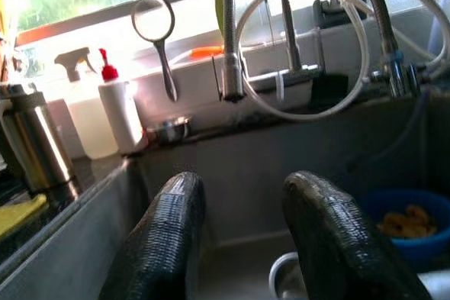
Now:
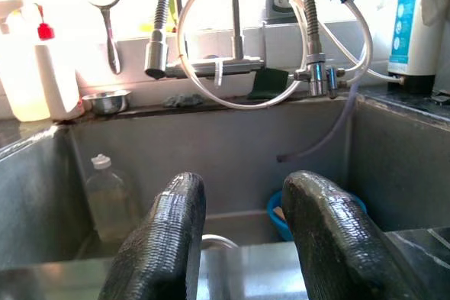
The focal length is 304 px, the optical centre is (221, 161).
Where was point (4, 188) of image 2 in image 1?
[96, 227]
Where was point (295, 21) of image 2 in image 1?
[348, 22]
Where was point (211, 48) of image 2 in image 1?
[264, 62]
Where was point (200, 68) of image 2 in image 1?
[258, 84]
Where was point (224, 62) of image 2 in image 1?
[284, 75]
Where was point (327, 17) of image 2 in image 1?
hidden
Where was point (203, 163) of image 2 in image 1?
[270, 180]
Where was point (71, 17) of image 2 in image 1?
[128, 54]
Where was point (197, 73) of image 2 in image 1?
[255, 90]
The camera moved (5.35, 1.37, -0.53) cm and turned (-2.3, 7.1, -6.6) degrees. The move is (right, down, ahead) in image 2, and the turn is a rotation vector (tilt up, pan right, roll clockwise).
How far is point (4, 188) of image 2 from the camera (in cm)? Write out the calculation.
Same point in image 1: (96, 227)
Lens distortion: small
Corrected for the turn = (96, 227) rotated by (2.3, -7.1, 6.6) degrees = (44, 200)
Parallax in x = 44 − 4 = 40 px
Pixels from centre = 44 − 221 = -177 px
Depth = (focal length × move right − pixels from centre × move ahead) ÷ parallax = (304 × 5.35 − (-177) × (-0.53)) ÷ 40 = (1626.4 − 93.81) ÷ 40 = 1532.59 ÷ 40 = 38.3 cm
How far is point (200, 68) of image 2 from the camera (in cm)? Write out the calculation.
Same point in image 1: (258, 84)
Lens distortion: small
Corrected for the turn = (258, 84) rotated by (2.3, -7.1, 6.6) degrees = (230, 74)
Parallax in x = 230 − 200 = 30 px
Pixels from centre = 230 − 221 = 9 px
Depth = (focal length × move right − pixels from centre × move ahead) ÷ parallax = (304 × 5.35 − 9 × (-0.53)) ÷ 30 = (1626.4 − (-4.77)) ÷ 30 = 1631.17 ÷ 30 = 54.4 cm
